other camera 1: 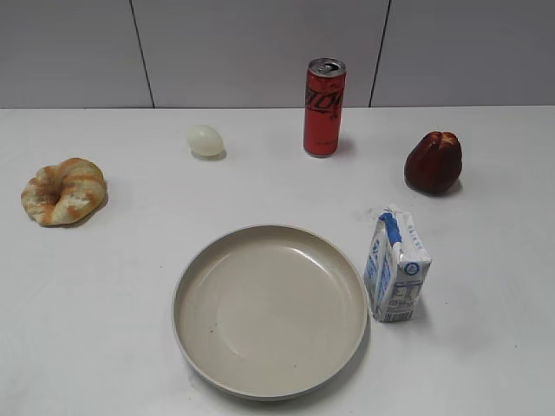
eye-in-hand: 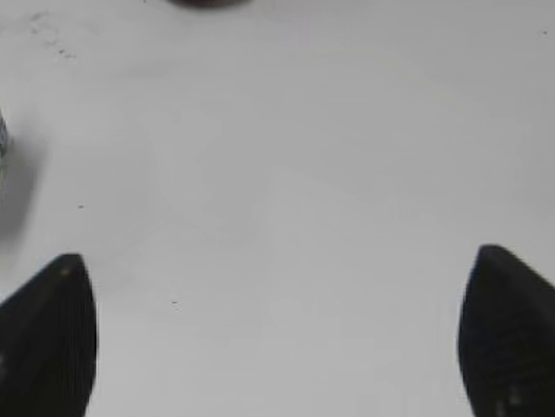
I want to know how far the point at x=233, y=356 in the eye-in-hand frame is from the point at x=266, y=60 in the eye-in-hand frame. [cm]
About 20.3 cm, straight-line.

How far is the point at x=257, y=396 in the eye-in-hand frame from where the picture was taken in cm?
33.9 cm from the camera.

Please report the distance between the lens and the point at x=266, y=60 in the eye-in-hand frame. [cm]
Maybe 46.1 cm.

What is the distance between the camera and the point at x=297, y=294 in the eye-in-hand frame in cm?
Depth: 37.0 cm.

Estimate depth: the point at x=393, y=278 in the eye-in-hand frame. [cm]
38.0 cm.

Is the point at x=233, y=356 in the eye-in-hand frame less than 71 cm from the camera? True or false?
true

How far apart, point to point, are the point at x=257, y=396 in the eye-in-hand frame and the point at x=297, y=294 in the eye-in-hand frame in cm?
Straight line: 5.7 cm.

